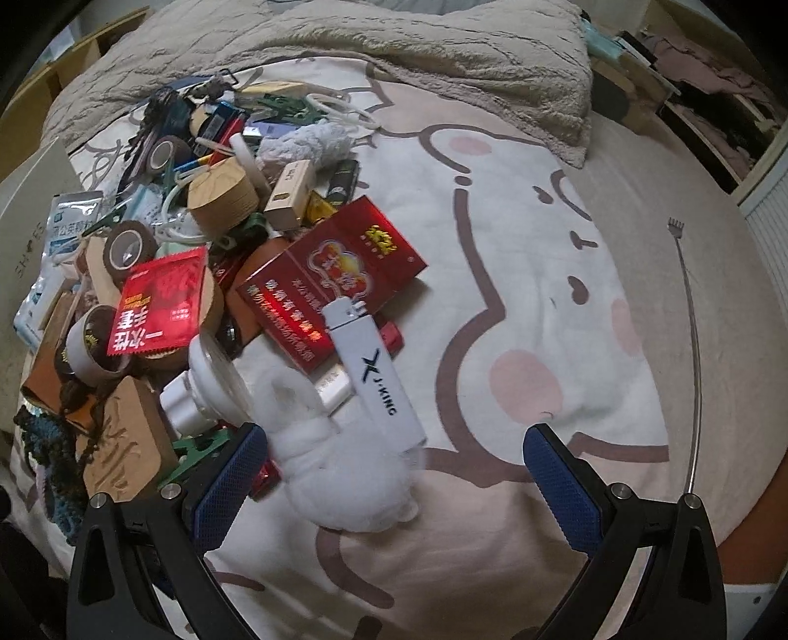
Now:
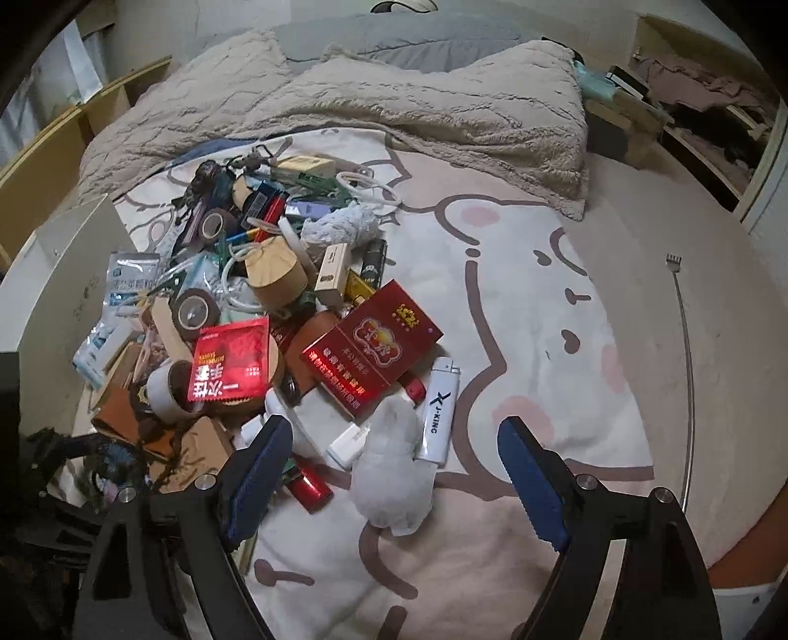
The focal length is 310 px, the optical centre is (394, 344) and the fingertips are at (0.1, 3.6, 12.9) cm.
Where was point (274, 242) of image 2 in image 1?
[225, 163]
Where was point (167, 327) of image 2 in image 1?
[99, 270]
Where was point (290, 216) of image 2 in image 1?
[248, 137]
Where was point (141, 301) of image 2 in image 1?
[79, 245]
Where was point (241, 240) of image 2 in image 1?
[190, 167]
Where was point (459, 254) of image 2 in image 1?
[447, 180]
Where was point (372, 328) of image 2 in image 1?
[334, 254]
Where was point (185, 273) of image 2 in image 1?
[125, 207]
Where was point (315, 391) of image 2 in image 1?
[260, 339]
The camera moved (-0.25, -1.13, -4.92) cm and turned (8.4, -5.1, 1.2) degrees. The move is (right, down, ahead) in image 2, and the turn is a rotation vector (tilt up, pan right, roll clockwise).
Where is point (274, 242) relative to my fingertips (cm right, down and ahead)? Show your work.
Match in image 1: (225, 163)
Lens distortion: too large to triangulate
Depth: about 24.1 cm
Right of the camera: about -10.3 cm
Down from the camera: about -8.7 cm
Offset = (right, down, depth) - fingertips = (-10.3, -8.7, 24.1) - (0.1, 3.6, 12.9) = (-10.4, -12.3, 11.2) cm
Between the fingers? no
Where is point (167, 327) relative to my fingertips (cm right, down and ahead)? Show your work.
Match in image 1: (99, 270)
Lens distortion: too large to triangulate
Depth: about 20.7 cm
Right of the camera: about -19.0 cm
Down from the camera: about -1.4 cm
Offset = (right, down, depth) - fingertips = (-19.0, -1.4, 20.7) - (0.1, 3.6, 12.9) = (-19.1, -5.0, 7.8) cm
Between the fingers? no
